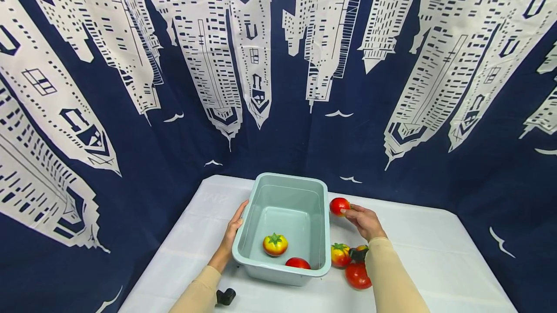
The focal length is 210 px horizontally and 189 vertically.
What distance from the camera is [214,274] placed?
476mm

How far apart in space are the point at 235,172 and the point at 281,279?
1.486ft

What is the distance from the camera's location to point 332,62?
521 mm

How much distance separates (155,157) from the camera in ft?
1.88

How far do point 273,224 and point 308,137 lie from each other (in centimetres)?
36.9

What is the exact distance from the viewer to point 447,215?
0.79 meters

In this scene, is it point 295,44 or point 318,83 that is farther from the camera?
point 318,83

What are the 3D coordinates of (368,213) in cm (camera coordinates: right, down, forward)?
(27.6, 18.2, 59.9)

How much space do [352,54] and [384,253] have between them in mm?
513

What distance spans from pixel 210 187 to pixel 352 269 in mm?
597

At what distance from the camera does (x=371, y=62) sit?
516 millimetres

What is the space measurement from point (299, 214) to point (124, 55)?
2.285 feet

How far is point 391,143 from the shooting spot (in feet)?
2.16

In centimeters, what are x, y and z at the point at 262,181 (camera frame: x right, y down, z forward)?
(-3.4, 8.9, 68.2)

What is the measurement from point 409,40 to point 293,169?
20.55 inches

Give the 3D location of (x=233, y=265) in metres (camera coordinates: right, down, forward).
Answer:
(-0.115, 0.355, 0.612)

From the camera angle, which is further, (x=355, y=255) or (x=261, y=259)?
(x=261, y=259)

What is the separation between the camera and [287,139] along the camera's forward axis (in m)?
0.71

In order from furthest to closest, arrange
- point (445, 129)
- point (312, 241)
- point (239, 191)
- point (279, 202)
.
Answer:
point (239, 191) → point (279, 202) → point (312, 241) → point (445, 129)

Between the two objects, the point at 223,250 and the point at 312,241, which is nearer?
the point at 223,250

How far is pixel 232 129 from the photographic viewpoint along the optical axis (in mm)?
727

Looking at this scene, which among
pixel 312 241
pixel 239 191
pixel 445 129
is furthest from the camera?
pixel 239 191

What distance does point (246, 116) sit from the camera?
2.156ft
